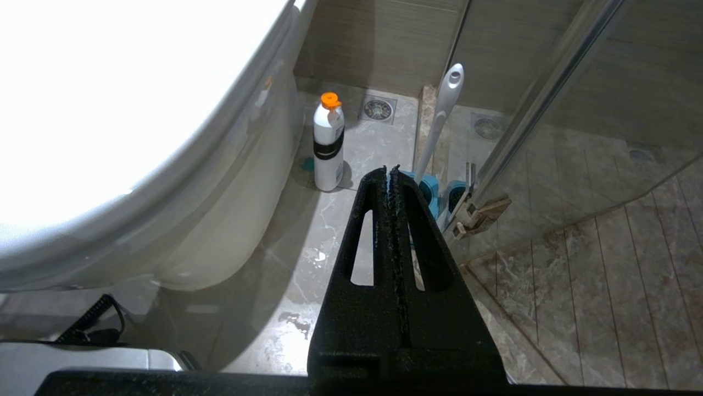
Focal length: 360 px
Can I get the width of the white bottle near [328, 146] in m? Number only.
Answer: 0.056
Estimate, in the real 3D scene, the distance from the toilet brush near [442, 110] to the white bottle near [328, 146]. Report lengths in m. Number only.
Answer: 0.259
Find the depth of the toilet brush near [442, 110]. Report lengths in m. Number only.
Answer: 0.447
